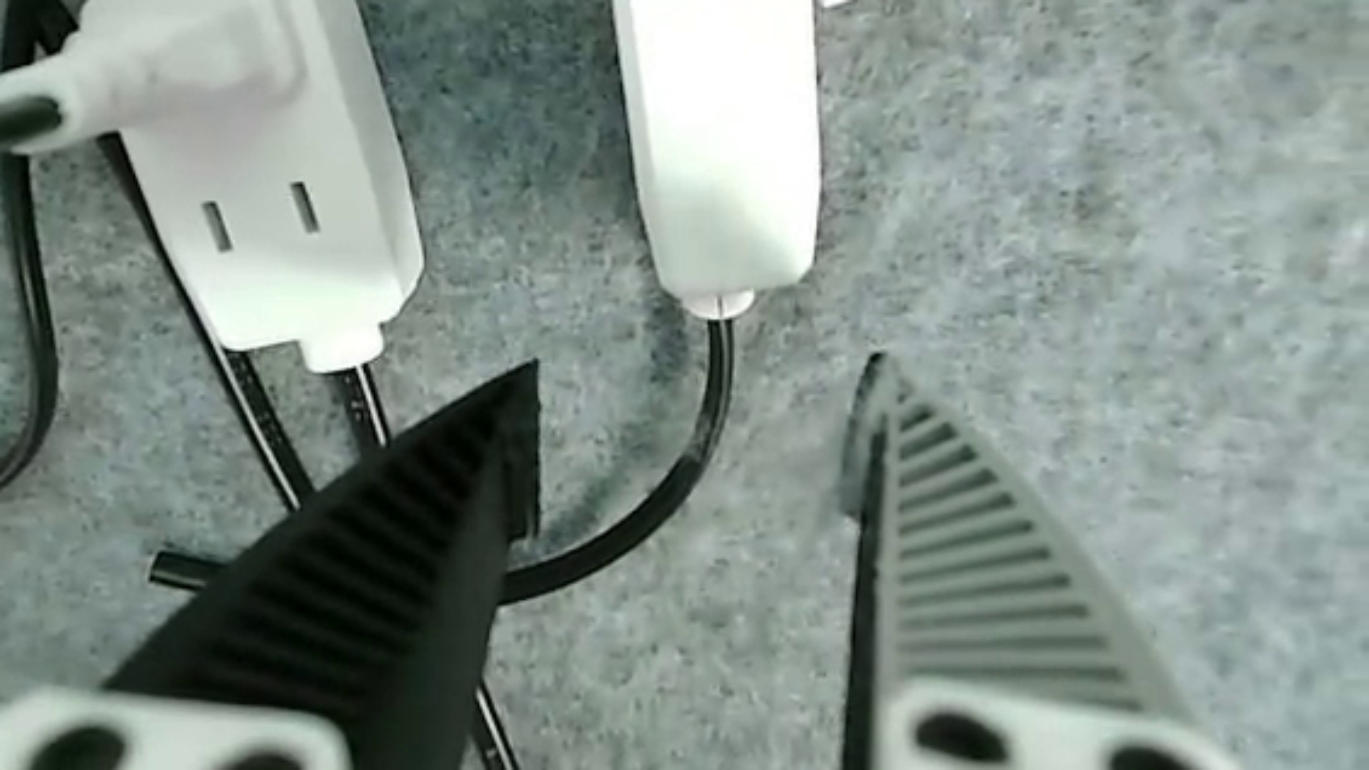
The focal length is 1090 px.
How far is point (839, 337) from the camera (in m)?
0.158
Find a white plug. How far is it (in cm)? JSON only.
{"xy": [231, 71], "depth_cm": 11.9}
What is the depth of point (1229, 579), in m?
0.167
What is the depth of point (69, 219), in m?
0.160
